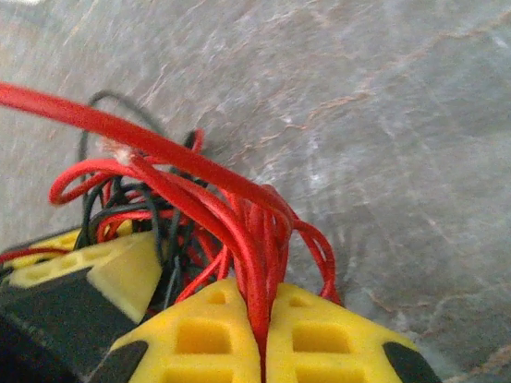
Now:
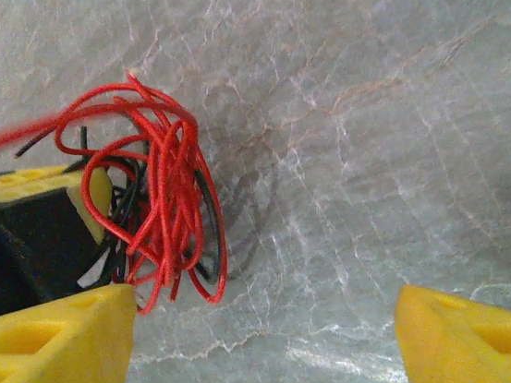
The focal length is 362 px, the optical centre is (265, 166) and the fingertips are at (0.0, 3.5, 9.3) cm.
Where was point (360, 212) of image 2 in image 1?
[329, 225]
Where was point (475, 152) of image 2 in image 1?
[434, 157]
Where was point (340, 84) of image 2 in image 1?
[313, 101]
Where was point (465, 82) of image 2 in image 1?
[423, 91]
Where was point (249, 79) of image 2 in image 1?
[235, 103]
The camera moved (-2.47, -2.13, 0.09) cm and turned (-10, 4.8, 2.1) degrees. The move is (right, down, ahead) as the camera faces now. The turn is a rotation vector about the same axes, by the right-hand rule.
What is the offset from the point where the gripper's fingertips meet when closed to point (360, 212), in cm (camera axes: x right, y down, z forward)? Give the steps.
Match in image 1: (329, 225)
Lens distortion: small
With the camera's turn undone = (329, 225) rotated by (10, -4.8, -2.1) degrees = (298, 159)
Disparity in x = 298 - 360 = -62 px
Pixels from centre = 298 - 265 = 33 px
Depth = (focal length * move right - pixels from centre * move ahead) / disparity = (362 * (-2.47) - 33 * 0.09) / (-62) = (-894.14 - 2.97) / (-62) = -897.11 / (-62) = 14.5 cm
Right of the camera = (x - centre x) * depth / focal length = (360 - 265) * 14.5 / 362 = 3.8 cm
Down from the camera = (y - centre y) * depth / focal length = (212 - 166) * 14.5 / 362 = 1.8 cm
Offset = (right, down, depth) - fingertips = (3.8, 1.8, 14.5) - (0.0, 3.5, 9.3) = (3.8, -1.7, 5.2) cm
Between the fingers? no
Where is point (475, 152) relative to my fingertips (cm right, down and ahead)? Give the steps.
Match in image 1: (434, 157)
Lens distortion: small
With the camera's turn undone = (434, 157) rotated by (10, -4.8, -2.1) degrees = (400, 89)
Disparity in x = 400 - 475 = -75 px
Pixels from centre = 400 - 265 = 135 px
Depth = (focal length * move right - pixels from centre * move ahead) / disparity = (362 * (-2.47) - 135 * 0.09) / (-75) = (-894.14 - 12.15) / (-75) = -906.29 / (-75) = 12.1 cm
Right of the camera = (x - centre x) * depth / focal length = (475 - 265) * 12.1 / 362 = 7.0 cm
Down from the camera = (y - centre y) * depth / focal length = (152 - 166) * 12.1 / 362 = -0.5 cm
Offset = (right, down, depth) - fingertips = (7.0, -0.5, 12.1) - (0.0, 3.5, 9.3) = (7.0, -4.0, 2.8) cm
Between the fingers? no
